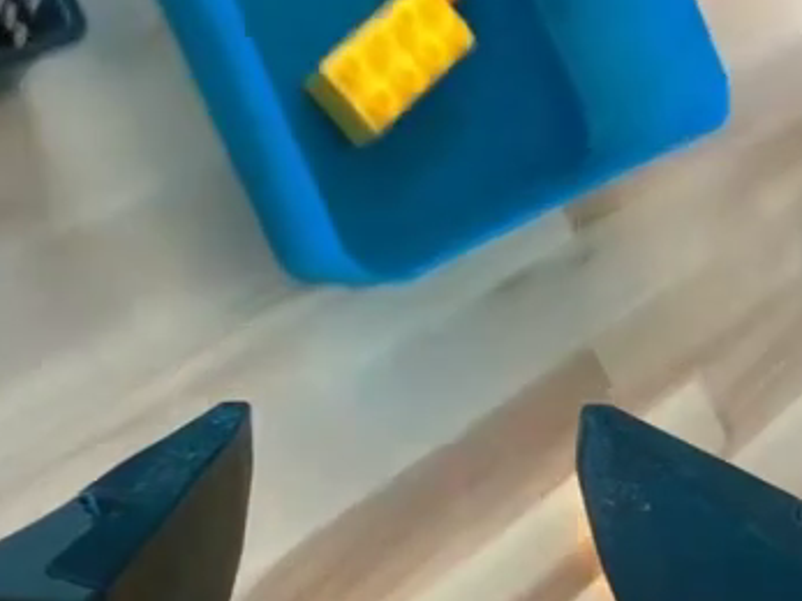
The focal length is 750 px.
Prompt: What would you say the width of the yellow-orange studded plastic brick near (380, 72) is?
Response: Approx. 3.3 cm.

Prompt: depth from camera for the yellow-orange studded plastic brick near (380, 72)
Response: Approx. 28.0 cm.

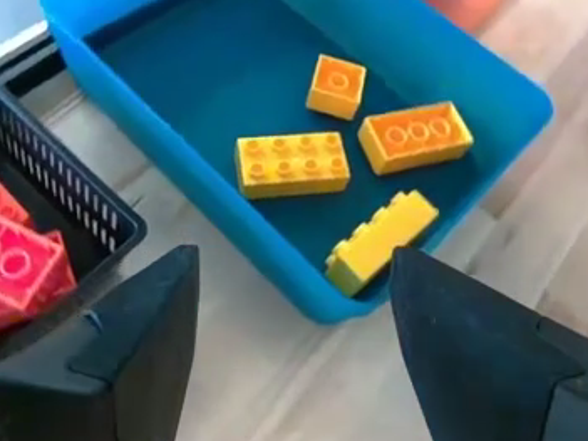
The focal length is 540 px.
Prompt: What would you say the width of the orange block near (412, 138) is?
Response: Approx. 3.7 cm.

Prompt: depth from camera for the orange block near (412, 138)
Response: Approx. 33.7 cm.

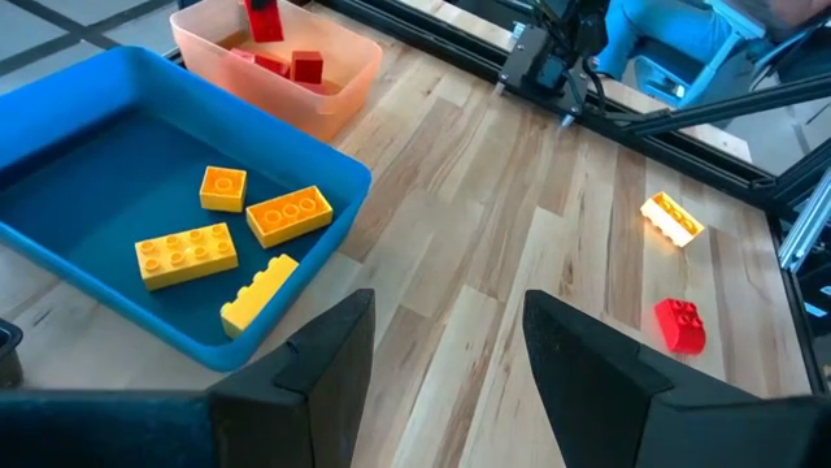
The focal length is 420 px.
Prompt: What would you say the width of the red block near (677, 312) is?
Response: Approx. 3.6 cm.

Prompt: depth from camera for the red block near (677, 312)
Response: Approx. 40.0 cm.

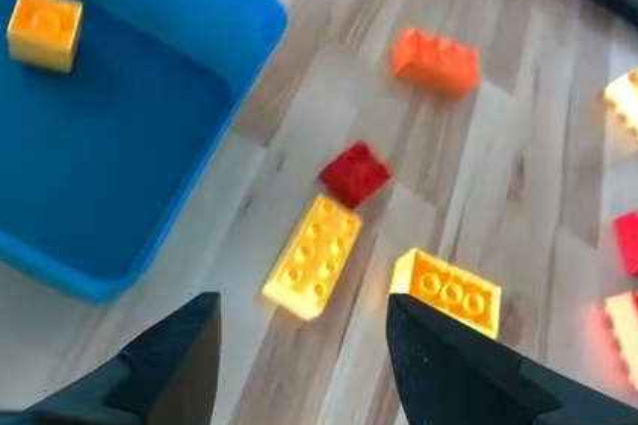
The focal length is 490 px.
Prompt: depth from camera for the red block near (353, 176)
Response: Approx. 30.0 cm.

